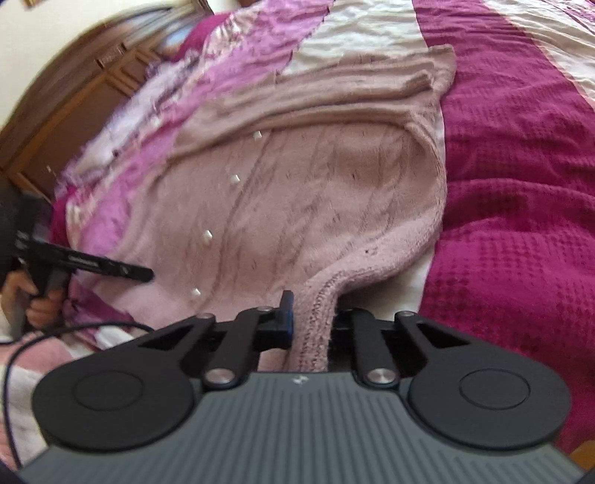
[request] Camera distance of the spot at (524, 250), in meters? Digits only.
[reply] 0.113
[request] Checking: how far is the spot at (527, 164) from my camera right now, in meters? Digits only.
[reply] 0.153
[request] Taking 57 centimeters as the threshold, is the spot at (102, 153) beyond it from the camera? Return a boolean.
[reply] True
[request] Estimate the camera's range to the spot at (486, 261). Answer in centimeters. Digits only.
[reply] 12.2
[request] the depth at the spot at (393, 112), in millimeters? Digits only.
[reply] 225
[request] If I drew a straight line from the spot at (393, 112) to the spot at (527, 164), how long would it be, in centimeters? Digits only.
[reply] 12.6
